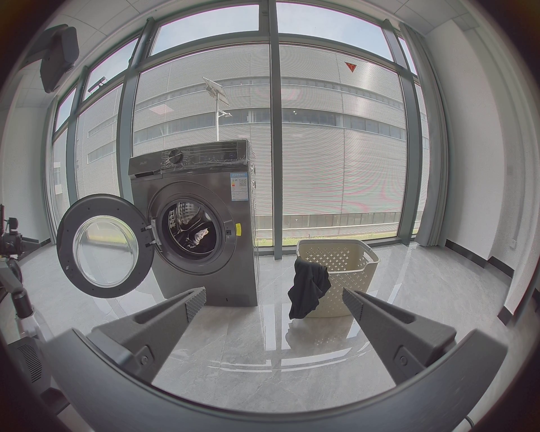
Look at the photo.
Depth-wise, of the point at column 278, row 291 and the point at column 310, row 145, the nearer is the point at column 278, row 291.
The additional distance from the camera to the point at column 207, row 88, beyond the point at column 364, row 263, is 288 mm.
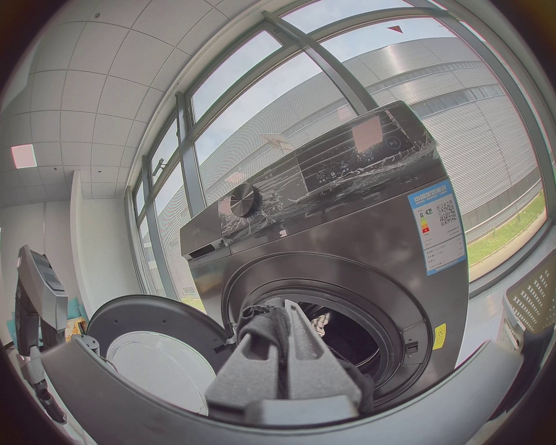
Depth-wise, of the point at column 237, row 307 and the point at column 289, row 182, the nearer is the point at column 289, row 182.
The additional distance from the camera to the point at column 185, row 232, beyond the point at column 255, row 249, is 121 mm.
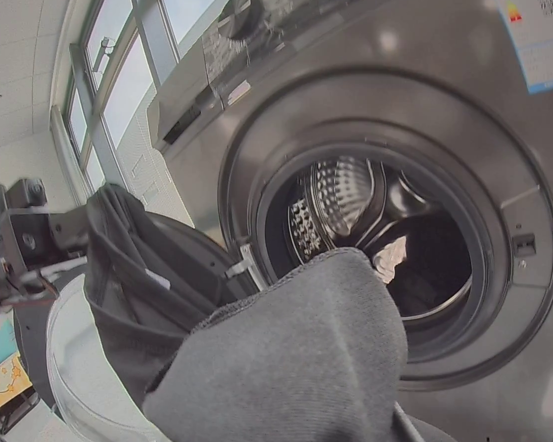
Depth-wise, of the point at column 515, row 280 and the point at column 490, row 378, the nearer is the point at column 515, row 280.
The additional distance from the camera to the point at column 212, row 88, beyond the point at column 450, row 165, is 125 mm.
